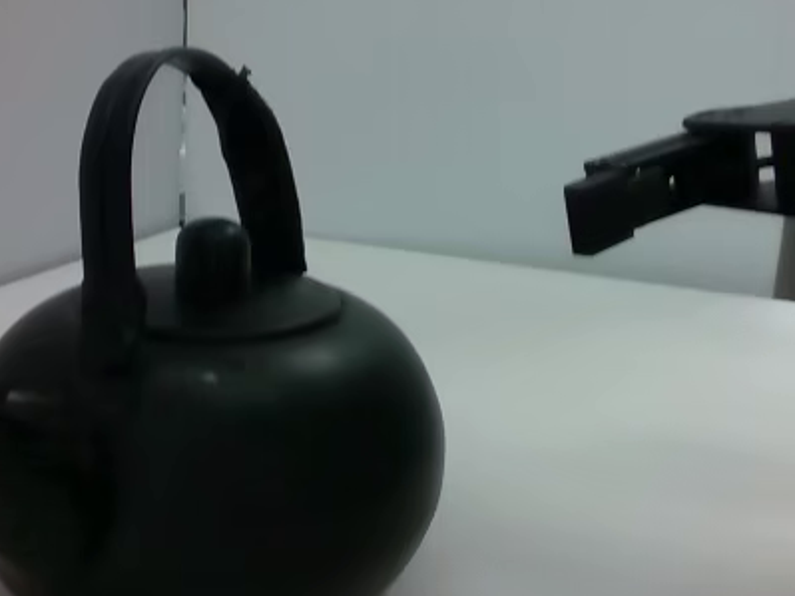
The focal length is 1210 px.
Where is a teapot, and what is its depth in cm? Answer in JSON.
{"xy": [204, 463], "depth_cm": 28.7}
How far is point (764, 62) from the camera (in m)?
0.712
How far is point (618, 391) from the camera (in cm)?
54.8
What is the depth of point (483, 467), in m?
0.457
